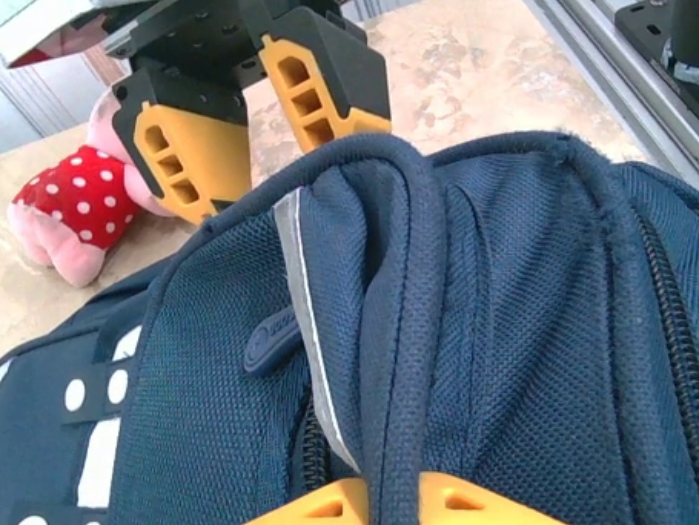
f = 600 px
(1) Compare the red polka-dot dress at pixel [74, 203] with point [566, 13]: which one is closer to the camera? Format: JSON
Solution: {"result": "red polka-dot dress at pixel [74, 203]"}
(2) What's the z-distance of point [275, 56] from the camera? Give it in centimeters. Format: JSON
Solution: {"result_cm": 21.3}
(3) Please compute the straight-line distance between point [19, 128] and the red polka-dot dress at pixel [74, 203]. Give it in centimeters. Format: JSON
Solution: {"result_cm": 35.6}
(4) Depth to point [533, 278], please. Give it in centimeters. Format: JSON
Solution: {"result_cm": 10.4}
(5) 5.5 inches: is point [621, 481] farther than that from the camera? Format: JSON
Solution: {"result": false}
